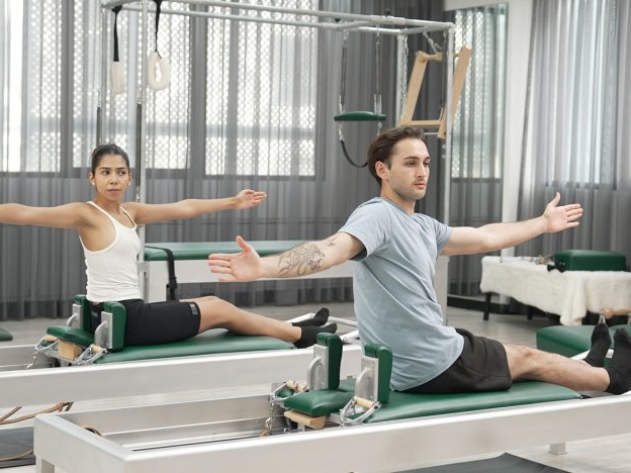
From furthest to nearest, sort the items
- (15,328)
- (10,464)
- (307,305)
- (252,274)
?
(307,305), (15,328), (10,464), (252,274)

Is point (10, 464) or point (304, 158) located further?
point (304, 158)

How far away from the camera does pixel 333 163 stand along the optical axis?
725 centimetres

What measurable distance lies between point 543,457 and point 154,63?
233cm

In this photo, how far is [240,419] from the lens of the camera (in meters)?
2.81

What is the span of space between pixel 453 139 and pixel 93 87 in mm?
2572

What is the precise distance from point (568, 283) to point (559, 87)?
4.81ft

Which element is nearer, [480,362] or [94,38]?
[480,362]

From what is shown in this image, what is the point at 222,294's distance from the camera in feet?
22.4

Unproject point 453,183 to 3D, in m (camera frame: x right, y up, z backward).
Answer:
(0.99, 0.38, -7.36)

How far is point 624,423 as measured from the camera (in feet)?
8.82

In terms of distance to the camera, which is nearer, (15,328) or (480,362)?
(480,362)

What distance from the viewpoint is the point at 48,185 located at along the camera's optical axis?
616cm

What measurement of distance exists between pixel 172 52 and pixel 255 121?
73 cm

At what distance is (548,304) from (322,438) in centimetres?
394

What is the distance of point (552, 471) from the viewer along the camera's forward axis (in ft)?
10.4

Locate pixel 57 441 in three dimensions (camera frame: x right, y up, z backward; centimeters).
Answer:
(-58, -46, -231)

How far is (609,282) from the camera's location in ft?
18.9

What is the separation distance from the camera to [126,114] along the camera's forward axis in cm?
640

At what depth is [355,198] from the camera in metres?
7.40

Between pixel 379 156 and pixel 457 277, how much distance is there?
4.83 metres

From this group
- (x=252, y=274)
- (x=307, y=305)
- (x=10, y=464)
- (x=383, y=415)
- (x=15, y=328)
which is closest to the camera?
(x=252, y=274)

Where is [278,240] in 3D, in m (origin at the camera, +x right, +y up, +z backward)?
(-0.25, -0.02, -7.04)
